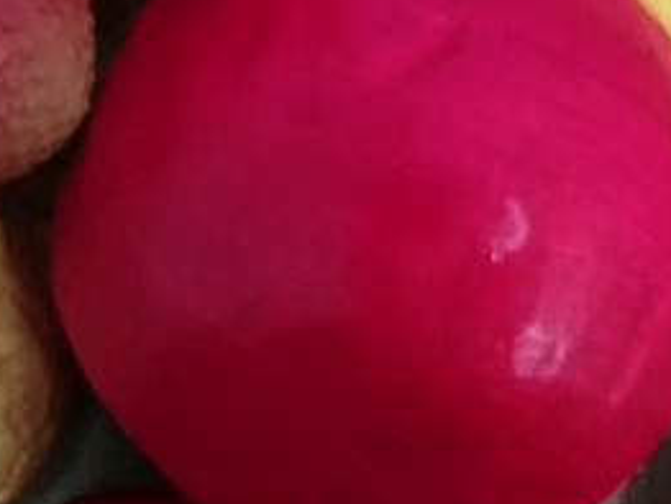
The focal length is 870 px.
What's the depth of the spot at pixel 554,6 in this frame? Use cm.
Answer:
It's roughly 7.6 cm from the lens.
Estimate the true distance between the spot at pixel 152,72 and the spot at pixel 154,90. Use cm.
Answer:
Close to 0.2 cm.
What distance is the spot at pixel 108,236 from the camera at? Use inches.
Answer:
It's about 3.1 in away.
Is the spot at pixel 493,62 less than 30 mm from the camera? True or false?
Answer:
false
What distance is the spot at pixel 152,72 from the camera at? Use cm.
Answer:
It's about 7.8 cm away.
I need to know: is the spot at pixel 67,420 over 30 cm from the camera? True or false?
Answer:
false
